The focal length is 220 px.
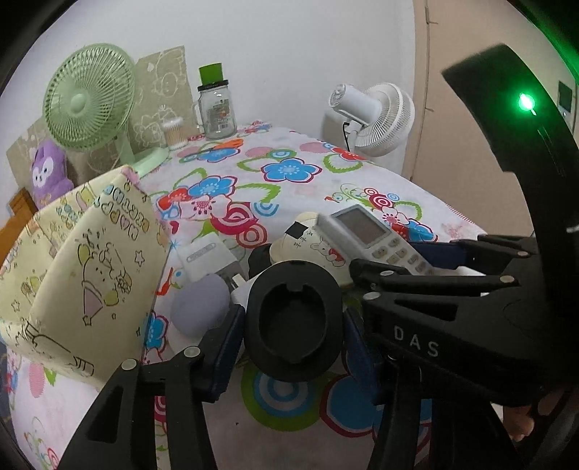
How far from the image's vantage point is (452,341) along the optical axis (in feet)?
0.151

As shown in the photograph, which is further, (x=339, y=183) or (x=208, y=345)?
(x=339, y=183)

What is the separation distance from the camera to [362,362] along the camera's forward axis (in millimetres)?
77

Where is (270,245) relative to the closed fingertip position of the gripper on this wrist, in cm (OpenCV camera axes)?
(-1.8, -4.1, 6.0)

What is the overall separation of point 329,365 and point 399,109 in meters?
0.699

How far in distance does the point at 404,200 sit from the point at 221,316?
0.232 m

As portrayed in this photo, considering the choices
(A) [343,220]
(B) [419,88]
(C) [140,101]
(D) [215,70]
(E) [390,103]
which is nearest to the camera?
(A) [343,220]

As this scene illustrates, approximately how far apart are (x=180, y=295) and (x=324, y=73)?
32.19 inches

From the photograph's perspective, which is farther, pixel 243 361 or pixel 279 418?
pixel 243 361

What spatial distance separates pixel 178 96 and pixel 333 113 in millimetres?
562

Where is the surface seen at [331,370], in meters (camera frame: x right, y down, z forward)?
(0.024, 0.072, 0.121)

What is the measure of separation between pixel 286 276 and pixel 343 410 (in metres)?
0.088

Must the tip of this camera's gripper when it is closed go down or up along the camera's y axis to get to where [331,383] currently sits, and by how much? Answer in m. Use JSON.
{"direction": "down", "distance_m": 0.043}

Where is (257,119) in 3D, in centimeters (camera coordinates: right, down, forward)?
(-10.6, -41.2, 59.6)

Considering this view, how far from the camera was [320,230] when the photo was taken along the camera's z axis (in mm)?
177

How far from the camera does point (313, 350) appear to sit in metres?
0.094

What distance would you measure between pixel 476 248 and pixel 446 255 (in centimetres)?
2.5

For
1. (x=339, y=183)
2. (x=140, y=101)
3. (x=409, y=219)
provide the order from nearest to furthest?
1. (x=409, y=219)
2. (x=339, y=183)
3. (x=140, y=101)

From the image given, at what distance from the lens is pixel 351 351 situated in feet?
0.310

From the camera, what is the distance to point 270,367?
0.323 ft

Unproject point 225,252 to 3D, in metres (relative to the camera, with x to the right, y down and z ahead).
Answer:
(-0.049, 0.000, 0.162)

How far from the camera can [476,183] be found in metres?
0.770

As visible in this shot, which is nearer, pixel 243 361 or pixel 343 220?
pixel 243 361

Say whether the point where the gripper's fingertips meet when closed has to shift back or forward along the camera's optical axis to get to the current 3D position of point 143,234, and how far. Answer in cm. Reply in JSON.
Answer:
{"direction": "forward", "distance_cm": 2.3}

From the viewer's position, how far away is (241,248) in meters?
0.196

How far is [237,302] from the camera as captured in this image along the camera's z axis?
130 millimetres

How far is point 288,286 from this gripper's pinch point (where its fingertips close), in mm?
19
